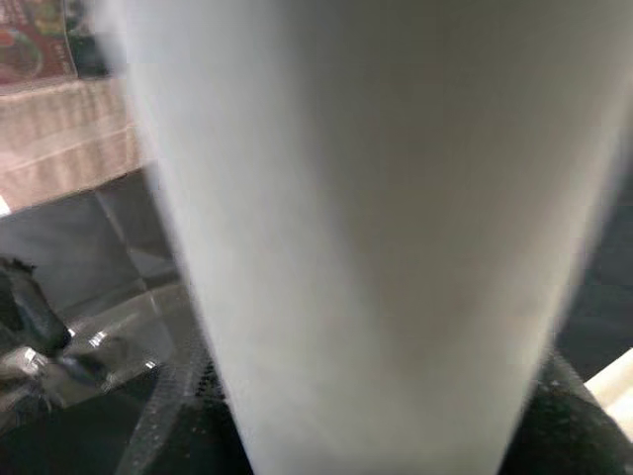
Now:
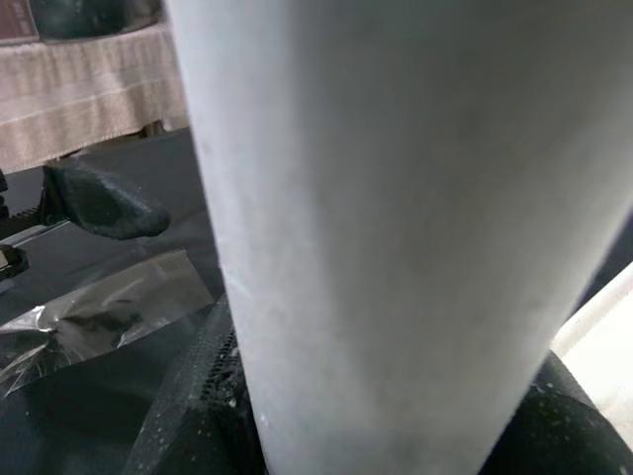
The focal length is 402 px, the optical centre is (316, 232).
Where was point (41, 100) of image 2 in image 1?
[79, 132]
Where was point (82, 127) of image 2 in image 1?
[118, 156]
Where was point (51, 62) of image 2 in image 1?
[89, 98]
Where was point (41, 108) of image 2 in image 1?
[79, 140]
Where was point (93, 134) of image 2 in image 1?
[128, 162]
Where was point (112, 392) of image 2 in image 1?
[88, 445]
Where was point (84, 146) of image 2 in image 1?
[120, 175]
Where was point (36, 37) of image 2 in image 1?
[75, 75]
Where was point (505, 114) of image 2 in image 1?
out of view
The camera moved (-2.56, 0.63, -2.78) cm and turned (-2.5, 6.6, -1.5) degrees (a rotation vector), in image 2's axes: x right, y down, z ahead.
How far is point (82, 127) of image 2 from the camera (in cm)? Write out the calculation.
Same point in image 1: (118, 156)
Lens distortion: small
With the camera's turn undone = (118, 156) rotated by (2.5, -6.6, 1.5) degrees = (57, 126)
Disparity in x = 57 - 82 = -25 px
Pixels from centre = 57 - 316 = -259 px
Depth = (focal length * move right - pixels from centre * move ahead) / disparity = (402 * (-2.56) - (-259) * (-2.78)) / (-25) = (-1029.12 - 720.02) / (-25) = -1749.14 / (-25) = 70.0 cm
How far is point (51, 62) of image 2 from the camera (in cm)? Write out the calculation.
Same point in image 1: (89, 98)
Lens distortion: small
With the camera's turn undone = (89, 98) rotated by (2.5, -6.6, 1.5) degrees = (23, 60)
Disparity in x = 23 - 51 = -28 px
Pixels from centre = 23 - 316 = -293 px
Depth = (focal length * move right - pixels from centre * move ahead) / disparity = (402 * (-2.56) - (-293) * (-2.78)) / (-28) = (-1029.12 - 814.54) / (-28) = -1843.66 / (-28) = 65.8 cm
